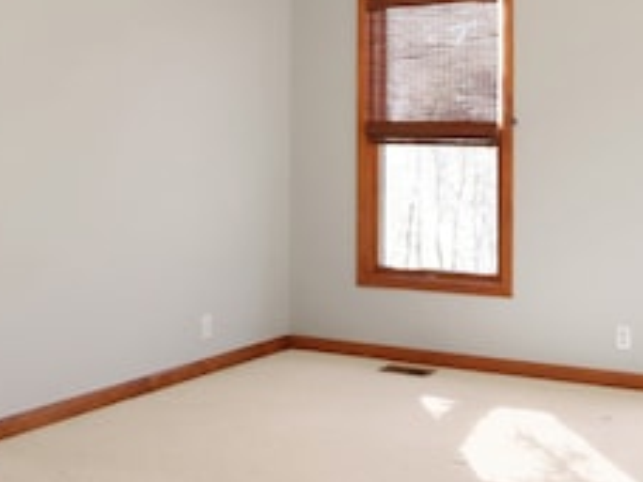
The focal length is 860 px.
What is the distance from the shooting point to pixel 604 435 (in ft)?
12.0

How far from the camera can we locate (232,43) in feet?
16.6

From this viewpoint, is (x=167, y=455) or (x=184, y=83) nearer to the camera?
(x=167, y=455)

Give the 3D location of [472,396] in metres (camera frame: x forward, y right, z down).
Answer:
(4.36, 0.77, 0.77)

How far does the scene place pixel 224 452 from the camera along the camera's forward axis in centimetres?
376

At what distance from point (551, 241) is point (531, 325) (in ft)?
1.57

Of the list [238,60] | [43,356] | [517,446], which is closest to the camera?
[517,446]

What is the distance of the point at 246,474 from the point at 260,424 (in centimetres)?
62

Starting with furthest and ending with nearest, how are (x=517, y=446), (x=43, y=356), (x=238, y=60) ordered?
1. (x=238, y=60)
2. (x=43, y=356)
3. (x=517, y=446)

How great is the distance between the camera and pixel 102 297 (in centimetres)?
450

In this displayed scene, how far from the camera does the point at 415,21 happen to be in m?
4.94

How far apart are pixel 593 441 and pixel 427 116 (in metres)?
2.14

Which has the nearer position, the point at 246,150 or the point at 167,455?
the point at 167,455

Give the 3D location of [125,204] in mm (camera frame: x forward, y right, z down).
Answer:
(4564, -931, -200)

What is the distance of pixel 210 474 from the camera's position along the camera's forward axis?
3.52 meters

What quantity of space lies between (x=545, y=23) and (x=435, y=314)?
1760 mm

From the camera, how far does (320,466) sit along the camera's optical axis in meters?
3.52

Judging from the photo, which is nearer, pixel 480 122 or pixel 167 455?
pixel 167 455

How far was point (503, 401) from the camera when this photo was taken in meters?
4.23

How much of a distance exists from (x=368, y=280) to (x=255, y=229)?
737mm

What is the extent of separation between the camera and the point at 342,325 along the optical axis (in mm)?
5383

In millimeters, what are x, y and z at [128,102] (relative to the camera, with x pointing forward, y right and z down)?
(4519, -925, -702)

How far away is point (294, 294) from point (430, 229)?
3.37ft
